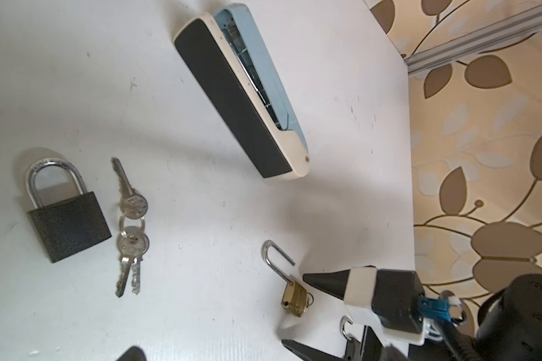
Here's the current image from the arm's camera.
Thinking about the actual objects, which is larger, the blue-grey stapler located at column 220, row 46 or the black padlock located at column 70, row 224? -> blue-grey stapler
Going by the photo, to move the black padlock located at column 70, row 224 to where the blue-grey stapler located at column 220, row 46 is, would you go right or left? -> right
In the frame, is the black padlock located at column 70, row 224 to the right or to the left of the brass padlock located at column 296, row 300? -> left
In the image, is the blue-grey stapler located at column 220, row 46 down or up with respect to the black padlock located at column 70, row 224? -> up
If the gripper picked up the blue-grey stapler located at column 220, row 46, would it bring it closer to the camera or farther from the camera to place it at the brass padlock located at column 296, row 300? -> farther
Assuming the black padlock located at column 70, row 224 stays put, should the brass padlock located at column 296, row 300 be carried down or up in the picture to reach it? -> up
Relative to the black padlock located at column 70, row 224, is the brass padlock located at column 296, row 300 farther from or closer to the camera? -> farther
